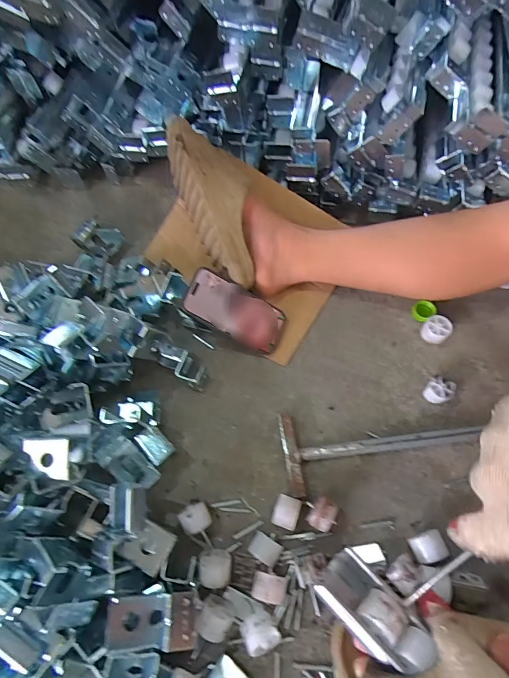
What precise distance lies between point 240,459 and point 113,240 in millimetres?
434

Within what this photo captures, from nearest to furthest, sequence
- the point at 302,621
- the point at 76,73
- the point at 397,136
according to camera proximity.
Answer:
the point at 302,621, the point at 397,136, the point at 76,73

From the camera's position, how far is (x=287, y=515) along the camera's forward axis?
448 mm

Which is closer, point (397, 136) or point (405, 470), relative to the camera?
point (405, 470)

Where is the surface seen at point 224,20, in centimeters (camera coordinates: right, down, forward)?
(-4.5, -47.7, 58.0)

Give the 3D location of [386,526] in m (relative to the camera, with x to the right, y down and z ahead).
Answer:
(0.156, 0.224, 0.461)

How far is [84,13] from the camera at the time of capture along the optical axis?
1.805 ft

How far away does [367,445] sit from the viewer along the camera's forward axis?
0.487 metres

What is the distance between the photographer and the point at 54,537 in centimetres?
43.0

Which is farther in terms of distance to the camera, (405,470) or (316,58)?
(316,58)

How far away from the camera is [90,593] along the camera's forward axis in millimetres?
400

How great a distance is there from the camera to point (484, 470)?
0.210 m

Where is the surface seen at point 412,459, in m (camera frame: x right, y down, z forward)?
(0.201, 0.154, 0.494)

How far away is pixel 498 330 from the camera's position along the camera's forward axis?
56.9cm

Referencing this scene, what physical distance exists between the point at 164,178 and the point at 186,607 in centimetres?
68.5

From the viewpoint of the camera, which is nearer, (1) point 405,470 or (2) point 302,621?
(2) point 302,621

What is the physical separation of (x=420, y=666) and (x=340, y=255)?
1.496ft

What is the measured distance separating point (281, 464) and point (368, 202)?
43.1 centimetres

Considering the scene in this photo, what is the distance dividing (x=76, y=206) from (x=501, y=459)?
2.526 ft

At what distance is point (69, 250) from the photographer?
0.685m

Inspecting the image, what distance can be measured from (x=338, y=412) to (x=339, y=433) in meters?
0.029

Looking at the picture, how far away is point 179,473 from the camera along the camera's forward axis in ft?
1.653

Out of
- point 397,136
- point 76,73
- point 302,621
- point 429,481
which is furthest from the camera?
point 76,73
